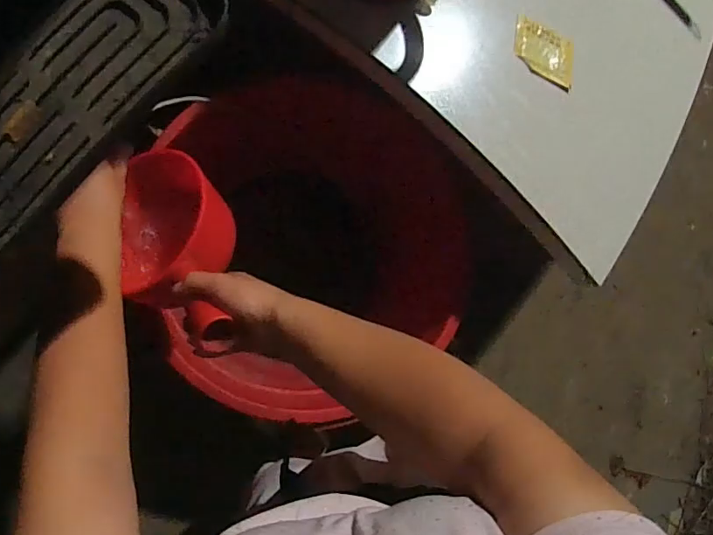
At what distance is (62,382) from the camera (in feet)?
0.92

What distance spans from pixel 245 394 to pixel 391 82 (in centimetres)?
47.8

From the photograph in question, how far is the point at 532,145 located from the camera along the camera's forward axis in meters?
0.69

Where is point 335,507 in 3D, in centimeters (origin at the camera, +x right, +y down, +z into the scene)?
(-0.6, 16.5, 34.8)

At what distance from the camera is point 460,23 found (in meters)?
1.30

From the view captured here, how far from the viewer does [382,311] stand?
5.402ft

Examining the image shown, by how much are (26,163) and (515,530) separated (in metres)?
0.31

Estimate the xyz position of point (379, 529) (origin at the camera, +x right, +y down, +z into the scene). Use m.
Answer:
(0.021, 0.142, 0.272)

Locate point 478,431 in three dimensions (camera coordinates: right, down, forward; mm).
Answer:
(79, 97, 313)

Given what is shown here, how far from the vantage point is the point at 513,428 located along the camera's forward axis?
306mm

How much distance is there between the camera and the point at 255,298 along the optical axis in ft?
1.41

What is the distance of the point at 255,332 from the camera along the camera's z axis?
43.5cm

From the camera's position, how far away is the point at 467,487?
1.035ft

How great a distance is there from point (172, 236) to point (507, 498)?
483mm

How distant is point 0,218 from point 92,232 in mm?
183

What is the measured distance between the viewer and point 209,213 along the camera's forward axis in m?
0.55
